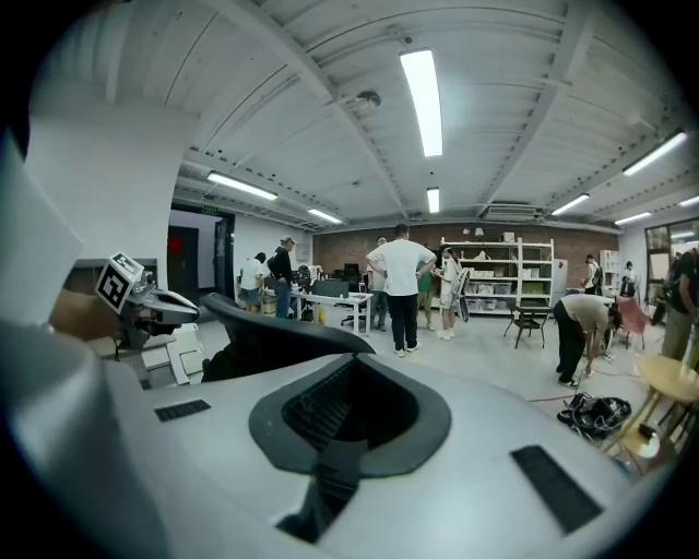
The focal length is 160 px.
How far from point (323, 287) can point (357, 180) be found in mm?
2195

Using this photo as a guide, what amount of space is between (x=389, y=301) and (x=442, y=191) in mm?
2876

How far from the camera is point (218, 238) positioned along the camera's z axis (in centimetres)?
408.3

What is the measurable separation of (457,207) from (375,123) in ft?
11.406

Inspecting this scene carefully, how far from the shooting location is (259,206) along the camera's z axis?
4.137 metres

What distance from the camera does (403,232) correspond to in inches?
83.89

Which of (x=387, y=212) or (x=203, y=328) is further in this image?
(x=387, y=212)

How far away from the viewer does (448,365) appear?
1818mm

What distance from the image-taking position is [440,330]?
9.806 ft

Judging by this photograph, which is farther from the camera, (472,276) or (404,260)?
(472,276)

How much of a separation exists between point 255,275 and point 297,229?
10.086 feet

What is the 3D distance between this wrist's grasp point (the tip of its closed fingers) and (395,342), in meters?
2.365

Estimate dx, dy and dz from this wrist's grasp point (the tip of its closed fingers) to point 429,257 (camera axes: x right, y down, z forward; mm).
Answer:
(1009, -298, 1904)

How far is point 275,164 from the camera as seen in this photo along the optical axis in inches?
91.62

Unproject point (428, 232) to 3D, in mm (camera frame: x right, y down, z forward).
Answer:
(2183, -1261, 4388)

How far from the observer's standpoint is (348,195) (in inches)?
146.81

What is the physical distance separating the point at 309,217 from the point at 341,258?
170.7cm

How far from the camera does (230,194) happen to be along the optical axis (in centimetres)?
316.1

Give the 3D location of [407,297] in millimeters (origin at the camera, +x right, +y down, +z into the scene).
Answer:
(723, 280, 2072)

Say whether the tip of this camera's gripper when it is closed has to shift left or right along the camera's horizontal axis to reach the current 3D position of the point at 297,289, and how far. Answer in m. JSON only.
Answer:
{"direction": "left", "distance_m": 1.027}

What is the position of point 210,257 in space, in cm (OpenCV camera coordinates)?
(-429.3, -57.2, 406.8)

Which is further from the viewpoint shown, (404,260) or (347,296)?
(347,296)

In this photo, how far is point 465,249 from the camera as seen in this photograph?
3.873 m

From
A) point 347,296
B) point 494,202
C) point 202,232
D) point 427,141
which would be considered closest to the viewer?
point 427,141

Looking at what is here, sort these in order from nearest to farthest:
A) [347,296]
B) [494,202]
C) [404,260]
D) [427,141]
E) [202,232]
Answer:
[427,141] → [404,260] → [347,296] → [494,202] → [202,232]

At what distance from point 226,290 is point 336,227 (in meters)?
3.995

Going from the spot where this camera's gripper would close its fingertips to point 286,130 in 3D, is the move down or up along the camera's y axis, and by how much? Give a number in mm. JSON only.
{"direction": "up", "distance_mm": 1891}
